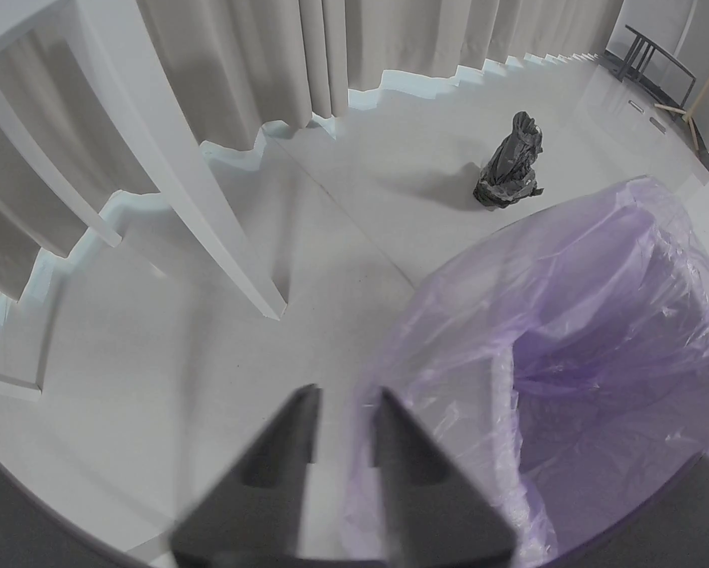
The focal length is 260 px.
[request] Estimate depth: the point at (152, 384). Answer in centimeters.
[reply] Roughly 29.3cm
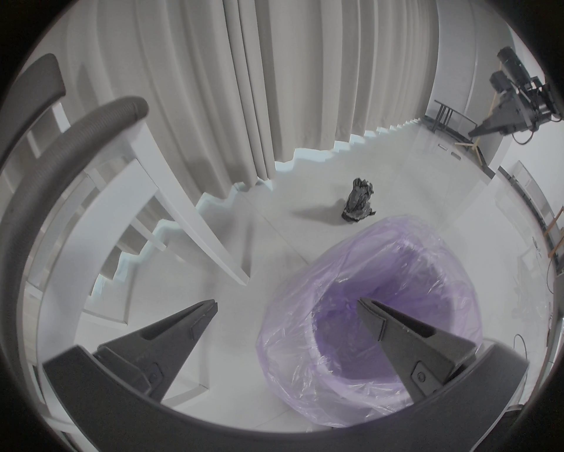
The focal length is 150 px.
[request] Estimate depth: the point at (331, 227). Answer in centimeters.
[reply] Roughly 51.0cm
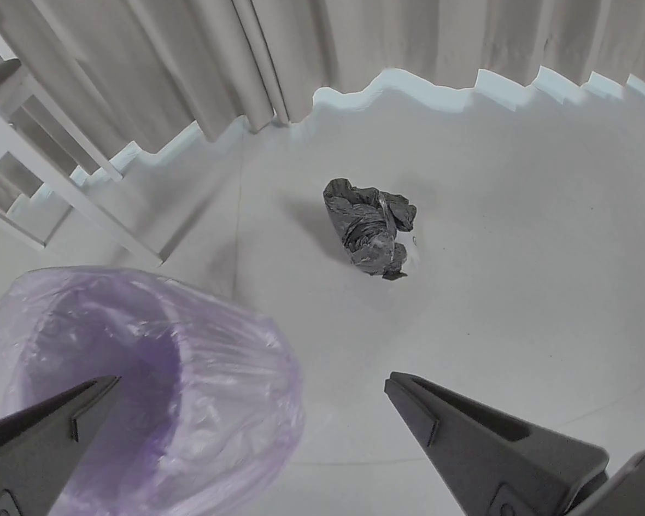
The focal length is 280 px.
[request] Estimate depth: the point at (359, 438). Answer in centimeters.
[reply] Roughly 35.5cm
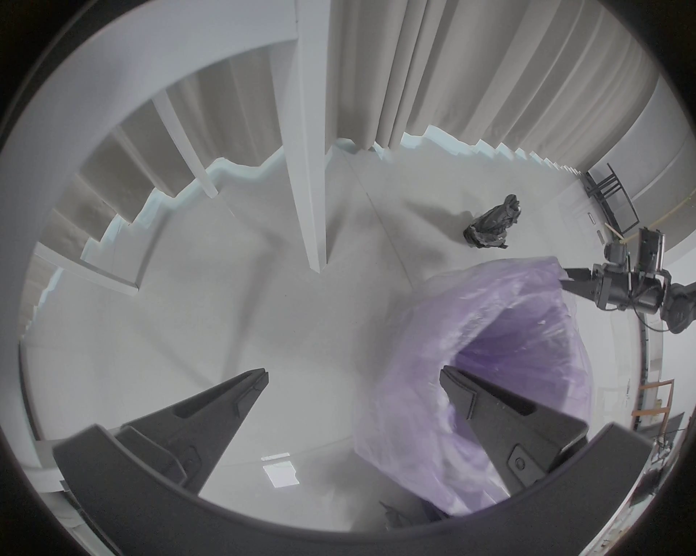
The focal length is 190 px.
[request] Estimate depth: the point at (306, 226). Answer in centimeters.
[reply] Roughly 23.1cm
